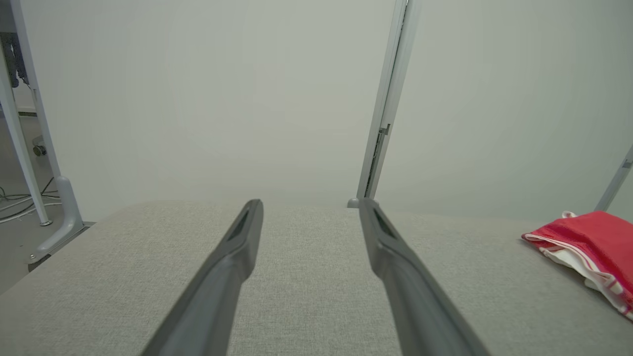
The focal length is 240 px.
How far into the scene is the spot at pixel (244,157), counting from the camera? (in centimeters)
75 centimeters
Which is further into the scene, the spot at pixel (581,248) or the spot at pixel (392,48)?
the spot at pixel (392,48)
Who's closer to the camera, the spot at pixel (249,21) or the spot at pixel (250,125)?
the spot at pixel (249,21)
